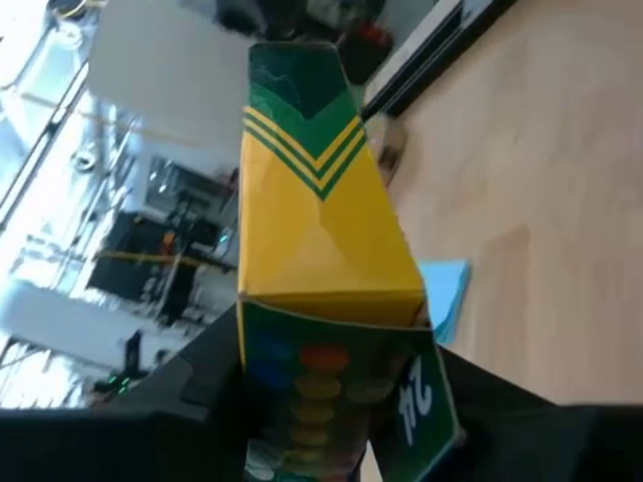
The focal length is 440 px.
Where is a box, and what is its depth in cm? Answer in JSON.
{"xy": [335, 335], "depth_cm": 6.8}
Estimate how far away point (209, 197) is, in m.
3.732
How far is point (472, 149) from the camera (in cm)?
44.8
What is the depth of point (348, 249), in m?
0.071
